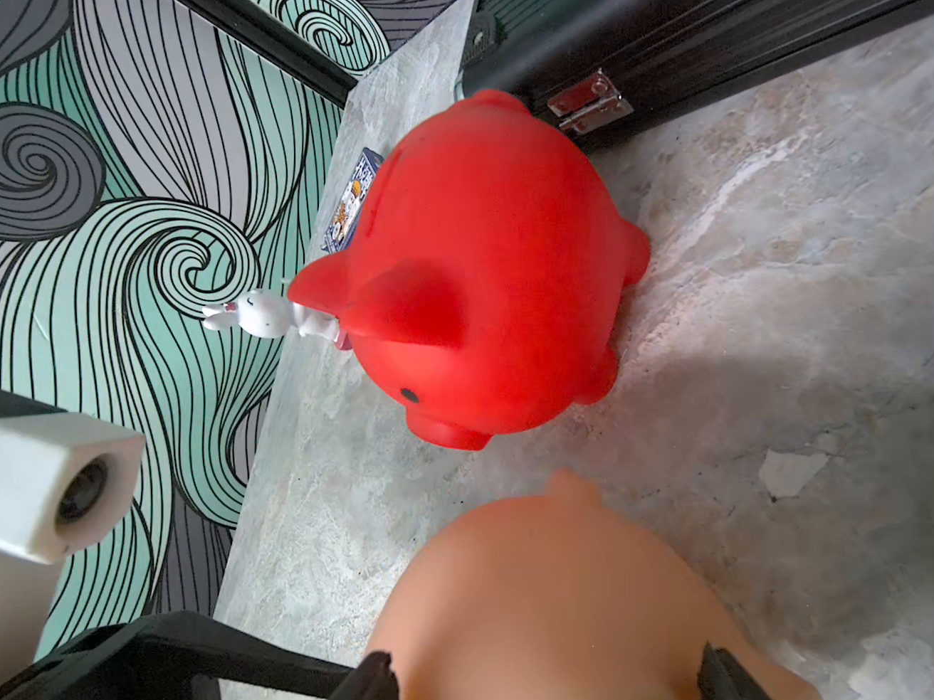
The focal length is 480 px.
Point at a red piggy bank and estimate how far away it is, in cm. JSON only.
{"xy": [481, 274], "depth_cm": 15.0}
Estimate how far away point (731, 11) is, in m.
0.154
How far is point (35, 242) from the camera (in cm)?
46.0
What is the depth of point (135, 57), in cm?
49.5
